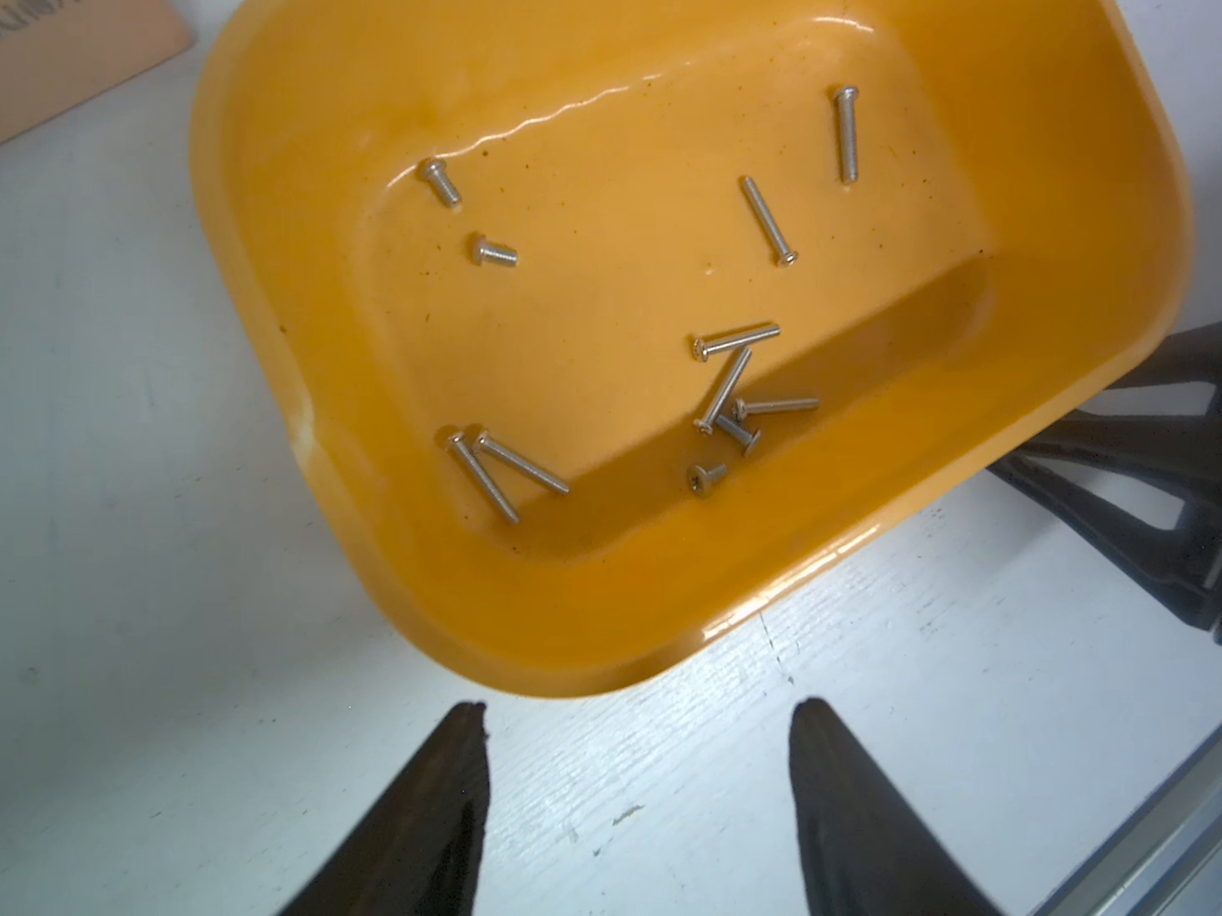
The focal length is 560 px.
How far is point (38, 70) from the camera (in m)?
0.147
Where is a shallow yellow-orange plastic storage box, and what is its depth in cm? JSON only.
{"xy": [613, 63], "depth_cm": 19.2}
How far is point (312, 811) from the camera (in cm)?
16.2
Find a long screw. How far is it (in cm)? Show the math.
Location: (490, 445)
Edge pixels: (477, 436), (565, 494)
Size in the image = sqrt((565 - 477)**2 + (494 - 436)**2) = 105 px
Actual size ~ 3.2 cm
Depth = focal length * actual size / size in the image = 560 * 3.2 / 105 = 17.1 cm
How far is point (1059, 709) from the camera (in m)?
0.216
